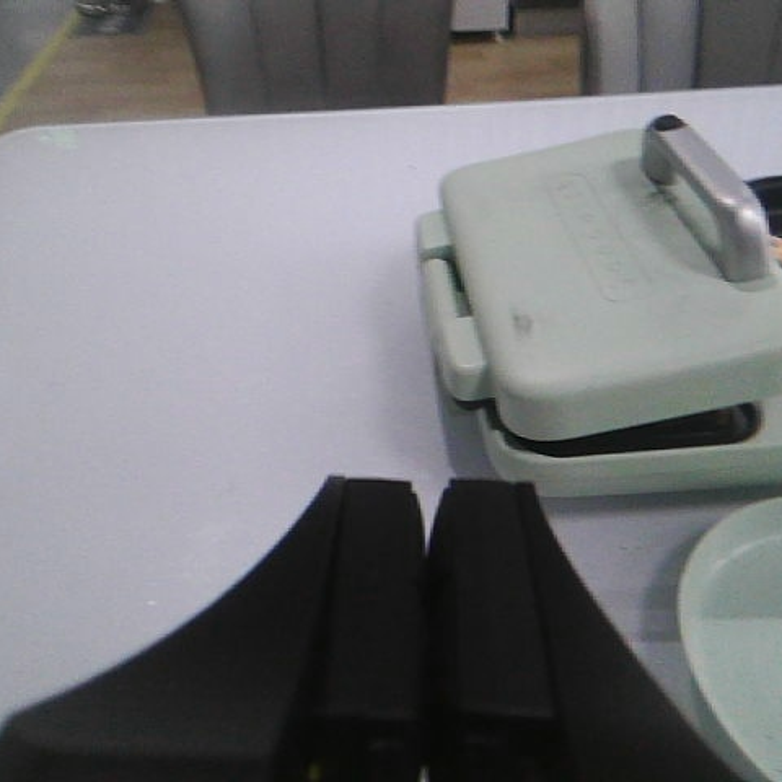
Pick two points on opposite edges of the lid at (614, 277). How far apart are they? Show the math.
Real size: about 15.7 cm
Edge pixels: (470, 308), (768, 246)
Size in pixels = sqrt((768 - 470)^2 + (308 - 246)^2) = 304 px
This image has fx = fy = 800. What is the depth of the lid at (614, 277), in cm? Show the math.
Distance from the camera = focal length * real size / size in pixels = 800 * 15.7 / 304 = 41.3 cm
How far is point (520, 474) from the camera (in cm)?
41.2
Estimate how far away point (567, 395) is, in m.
0.385
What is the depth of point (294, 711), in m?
0.067
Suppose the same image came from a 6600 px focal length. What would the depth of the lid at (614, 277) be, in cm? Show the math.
Distance from the camera = focal length * real size / size in pixels = 6600 * 15.7 / 304 = 340.9 cm
